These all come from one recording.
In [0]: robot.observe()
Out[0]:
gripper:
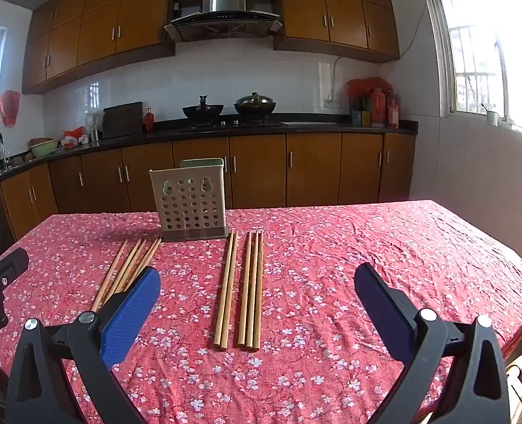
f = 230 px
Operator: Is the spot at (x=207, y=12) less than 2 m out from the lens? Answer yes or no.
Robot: yes
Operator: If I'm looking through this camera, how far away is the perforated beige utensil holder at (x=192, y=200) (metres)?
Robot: About 0.41 m.
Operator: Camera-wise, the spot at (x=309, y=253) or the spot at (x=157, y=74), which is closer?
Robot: It looks like the spot at (x=309, y=253) is nearer.
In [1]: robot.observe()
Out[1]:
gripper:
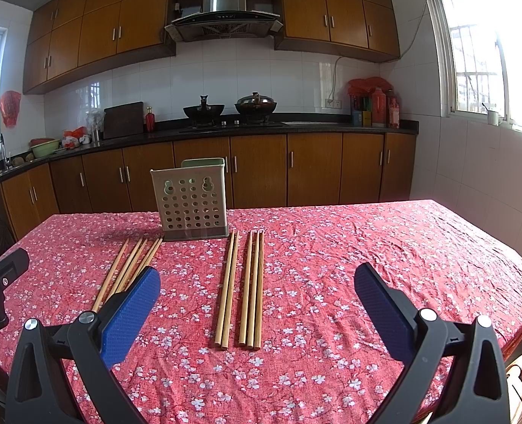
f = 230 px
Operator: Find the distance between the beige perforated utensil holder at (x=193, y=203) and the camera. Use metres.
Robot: Its depth is about 0.41 m.
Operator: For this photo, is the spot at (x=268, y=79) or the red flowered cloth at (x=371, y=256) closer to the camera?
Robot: The red flowered cloth at (x=371, y=256), I think.
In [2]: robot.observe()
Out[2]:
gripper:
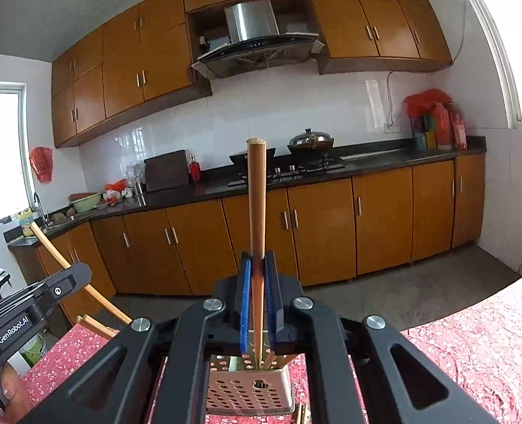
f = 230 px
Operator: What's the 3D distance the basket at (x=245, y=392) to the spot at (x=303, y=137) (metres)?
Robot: The distance is about 1.43 m.
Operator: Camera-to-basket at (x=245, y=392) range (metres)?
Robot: Roughly 0.22 m from the viewpoint.
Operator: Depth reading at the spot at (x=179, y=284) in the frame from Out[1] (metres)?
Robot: 0.32 m or so.
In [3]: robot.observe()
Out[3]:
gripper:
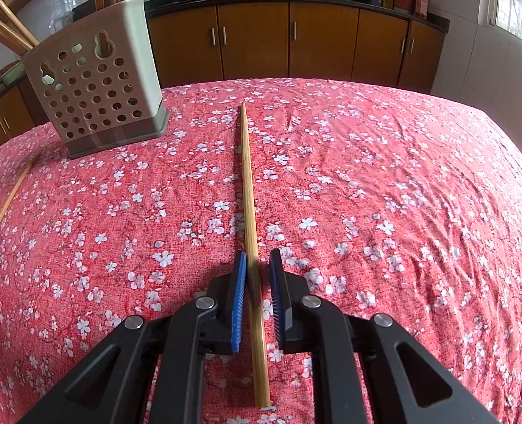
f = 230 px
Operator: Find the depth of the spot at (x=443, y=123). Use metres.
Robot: Close to 0.25 m.
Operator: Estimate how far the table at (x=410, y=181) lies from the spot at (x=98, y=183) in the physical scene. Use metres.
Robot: Around 0.28 m.
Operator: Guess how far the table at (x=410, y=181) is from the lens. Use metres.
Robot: 0.17 m.
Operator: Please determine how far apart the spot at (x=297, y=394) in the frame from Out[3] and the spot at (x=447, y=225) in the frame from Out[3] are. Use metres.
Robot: Around 0.16 m.
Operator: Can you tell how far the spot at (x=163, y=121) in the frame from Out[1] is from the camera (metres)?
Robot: Depth: 1.85 m.
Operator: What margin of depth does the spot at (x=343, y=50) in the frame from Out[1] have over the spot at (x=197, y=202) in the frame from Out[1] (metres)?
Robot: 1.18 m, approximately.
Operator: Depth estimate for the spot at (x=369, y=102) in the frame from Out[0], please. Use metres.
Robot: Maybe 1.75 m.
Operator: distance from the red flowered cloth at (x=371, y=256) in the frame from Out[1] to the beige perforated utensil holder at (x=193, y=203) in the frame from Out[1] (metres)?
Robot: They're about 0.33 m apart.
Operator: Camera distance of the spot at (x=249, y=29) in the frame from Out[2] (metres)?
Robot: The camera is 1.26 m from the spot at (x=249, y=29) in the frame from Out[2].
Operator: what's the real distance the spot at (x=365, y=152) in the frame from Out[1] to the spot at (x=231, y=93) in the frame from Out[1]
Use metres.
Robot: I get 1.22 m.
